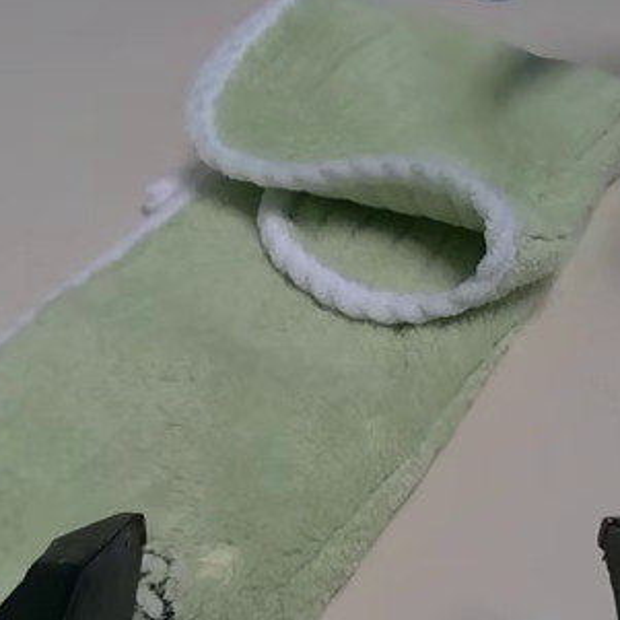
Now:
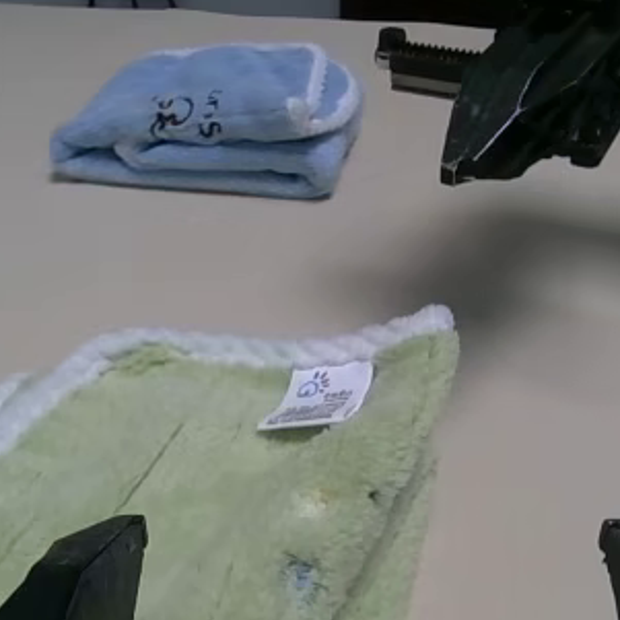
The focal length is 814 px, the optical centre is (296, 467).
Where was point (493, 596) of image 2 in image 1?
out of view
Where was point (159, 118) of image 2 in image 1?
out of view
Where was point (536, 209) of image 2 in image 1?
out of view
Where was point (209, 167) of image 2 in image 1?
out of view
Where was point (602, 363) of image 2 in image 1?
out of view
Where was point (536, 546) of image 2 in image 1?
out of view
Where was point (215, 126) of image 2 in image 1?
out of view
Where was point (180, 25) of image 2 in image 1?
out of view
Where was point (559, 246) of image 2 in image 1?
out of view
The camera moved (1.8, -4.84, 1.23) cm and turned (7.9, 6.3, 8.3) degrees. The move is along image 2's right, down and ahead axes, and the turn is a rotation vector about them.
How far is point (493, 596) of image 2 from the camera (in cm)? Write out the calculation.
Same point in image 1: out of view, so can't triangulate
Estimated depth ≈ 23.5 cm
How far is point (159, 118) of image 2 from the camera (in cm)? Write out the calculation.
Same point in image 1: out of view, so can't triangulate
Estimated depth ≈ 43.8 cm
